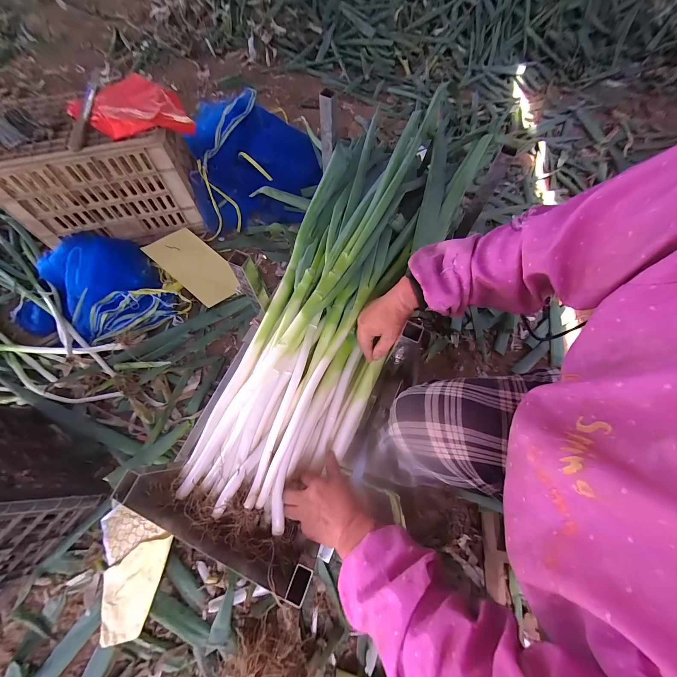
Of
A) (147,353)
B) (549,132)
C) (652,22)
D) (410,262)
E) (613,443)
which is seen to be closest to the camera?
(613,443)

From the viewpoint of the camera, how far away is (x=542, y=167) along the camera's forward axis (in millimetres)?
1167

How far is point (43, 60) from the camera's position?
4.914 ft

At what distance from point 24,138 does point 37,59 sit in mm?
1452

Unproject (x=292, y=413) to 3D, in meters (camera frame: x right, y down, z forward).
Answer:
(-0.079, 0.128, 0.486)

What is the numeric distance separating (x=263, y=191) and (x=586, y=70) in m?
2.010

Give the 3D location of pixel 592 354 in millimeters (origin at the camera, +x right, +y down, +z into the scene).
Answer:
(244, 16, 275)

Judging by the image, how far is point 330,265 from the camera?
51.3cm

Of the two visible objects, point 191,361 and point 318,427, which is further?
point 191,361

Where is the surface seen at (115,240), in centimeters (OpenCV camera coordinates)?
(-69.4, -30.7, 89.2)

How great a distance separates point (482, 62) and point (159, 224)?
182.6 cm

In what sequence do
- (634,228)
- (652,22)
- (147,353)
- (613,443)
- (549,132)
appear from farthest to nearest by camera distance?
(652,22), (549,132), (147,353), (634,228), (613,443)

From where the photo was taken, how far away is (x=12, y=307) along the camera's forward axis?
864 mm

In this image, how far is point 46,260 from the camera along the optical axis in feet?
2.896

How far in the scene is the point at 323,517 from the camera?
1.290ft

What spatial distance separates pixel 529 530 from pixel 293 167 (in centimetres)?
112.4

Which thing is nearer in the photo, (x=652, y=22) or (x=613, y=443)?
(x=613, y=443)

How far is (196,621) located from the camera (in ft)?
1.839

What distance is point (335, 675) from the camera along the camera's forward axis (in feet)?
1.739

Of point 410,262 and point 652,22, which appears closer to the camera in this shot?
point 410,262

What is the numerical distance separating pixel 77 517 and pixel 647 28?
3.040 m

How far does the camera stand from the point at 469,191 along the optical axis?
659 mm

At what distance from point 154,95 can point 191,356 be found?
0.742 m
